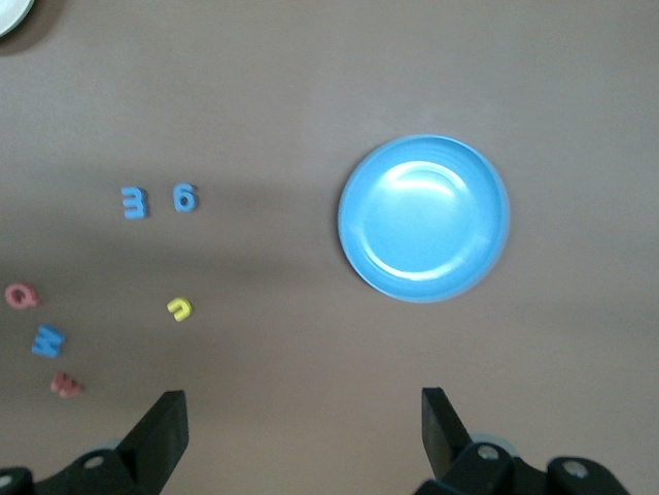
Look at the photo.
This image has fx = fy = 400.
> Find the depth of the blue plate at 424,218. Round it.
48 cm
> Tell me how far into the scene the point at 610,420 sits, measured from the camera. Round it.
54 cm
> Tell me how far into the scene the point at 198,236 sits, measured from the camera. Round it.
49 cm
> What's the distance from my viewpoint to the point at 367,57? Round it.
45 cm
> Is the point at 125,340 more distant from the camera than 33 cm?
yes
> distance from camera to the point at 188,271? Round it.
50 cm
